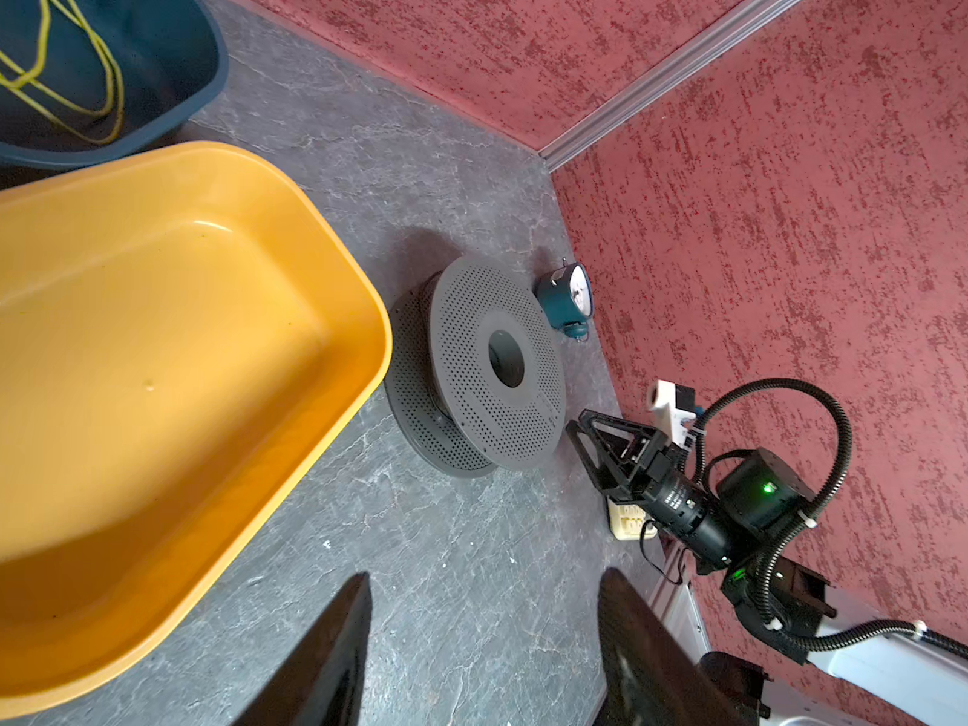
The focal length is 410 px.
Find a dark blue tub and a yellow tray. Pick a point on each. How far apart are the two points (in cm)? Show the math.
Dark blue tub: pixel (144, 41), depth ≈ 26.0 cm
Yellow tray: pixel (152, 339), depth ≈ 23.9 cm
Gap in the image plane ≈ 18.0 cm
Depth gap = 26.0 - 23.9 = 2.1 cm
Distance = √(gap in the image plane² + depth gap²) = √(18.0² + 2.1²) = 18.1 cm
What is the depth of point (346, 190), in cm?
38.6
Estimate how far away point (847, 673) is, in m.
0.354
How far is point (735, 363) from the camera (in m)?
0.672
